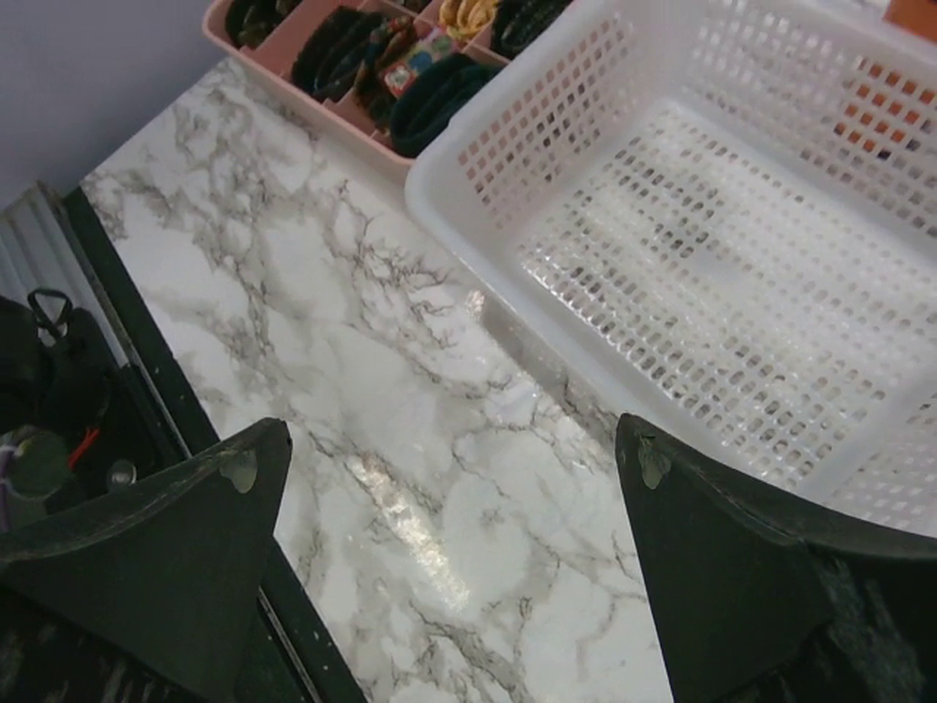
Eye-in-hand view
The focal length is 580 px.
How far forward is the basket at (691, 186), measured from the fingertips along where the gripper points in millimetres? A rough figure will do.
294 millimeters.

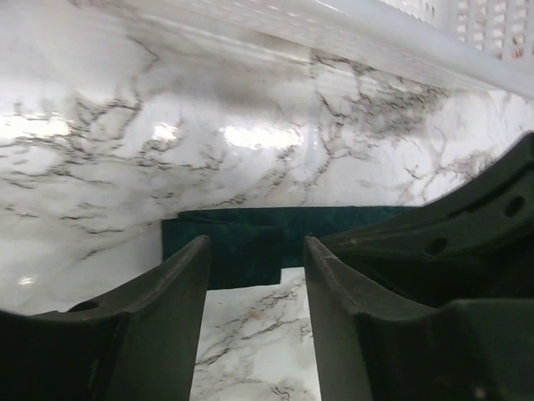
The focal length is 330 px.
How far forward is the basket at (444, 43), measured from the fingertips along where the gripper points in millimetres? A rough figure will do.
60 millimeters.

